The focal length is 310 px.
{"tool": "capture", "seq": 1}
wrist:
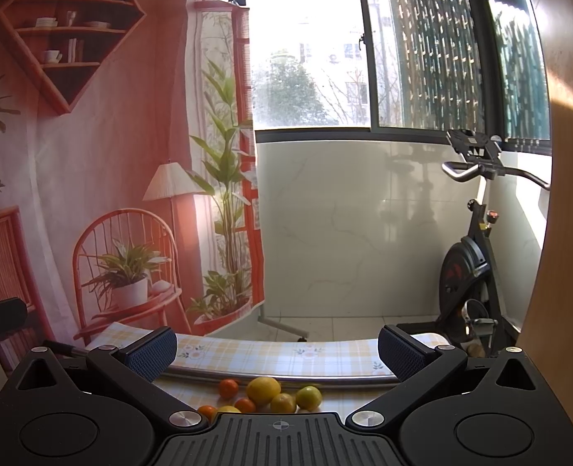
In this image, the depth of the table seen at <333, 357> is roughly 0.654 m.
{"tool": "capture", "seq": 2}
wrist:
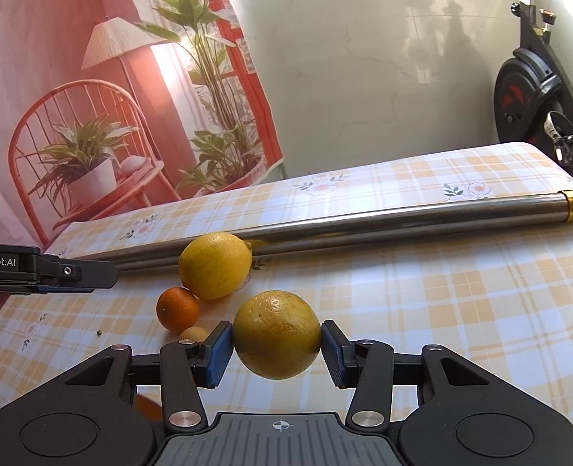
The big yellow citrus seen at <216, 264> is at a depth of 0.243 m.
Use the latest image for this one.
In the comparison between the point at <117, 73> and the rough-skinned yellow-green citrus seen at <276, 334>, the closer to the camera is the rough-skinned yellow-green citrus seen at <276, 334>.
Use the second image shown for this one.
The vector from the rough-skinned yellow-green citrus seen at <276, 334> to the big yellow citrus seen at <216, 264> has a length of 0.137 m.
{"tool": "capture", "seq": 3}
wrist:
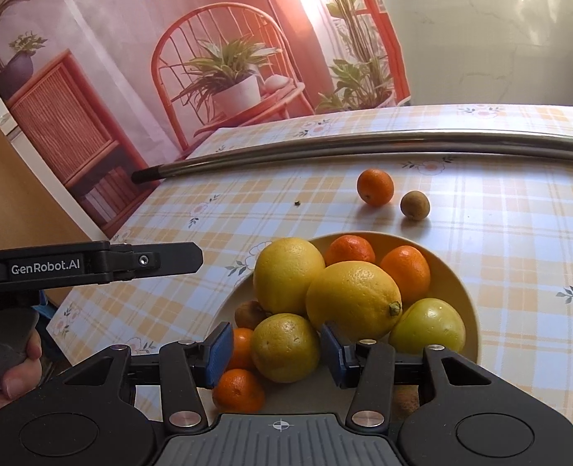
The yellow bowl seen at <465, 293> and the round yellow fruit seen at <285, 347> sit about 0.118 m from each other.
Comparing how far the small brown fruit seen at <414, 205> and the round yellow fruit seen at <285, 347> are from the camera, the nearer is the round yellow fruit.
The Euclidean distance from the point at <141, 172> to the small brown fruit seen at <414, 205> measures 0.602 m.
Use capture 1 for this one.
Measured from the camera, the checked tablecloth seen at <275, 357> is 0.665 m away.
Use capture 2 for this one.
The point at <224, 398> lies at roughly 0.186 m from the camera.
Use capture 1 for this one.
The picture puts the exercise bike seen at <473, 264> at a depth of 1.132 m.
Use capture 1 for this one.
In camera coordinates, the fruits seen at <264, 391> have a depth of 0.502 m.
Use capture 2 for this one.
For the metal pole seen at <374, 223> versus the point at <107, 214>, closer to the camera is the metal pole seen at <374, 223>.
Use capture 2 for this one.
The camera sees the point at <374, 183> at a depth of 0.354 m.
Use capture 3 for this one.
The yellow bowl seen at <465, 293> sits 0.172 m from the camera.
